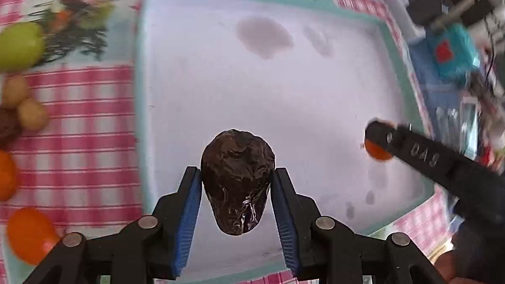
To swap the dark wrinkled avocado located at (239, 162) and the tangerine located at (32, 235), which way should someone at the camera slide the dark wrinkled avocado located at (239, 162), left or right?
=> Left
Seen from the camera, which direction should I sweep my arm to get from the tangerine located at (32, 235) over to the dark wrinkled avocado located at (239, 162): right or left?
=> Right
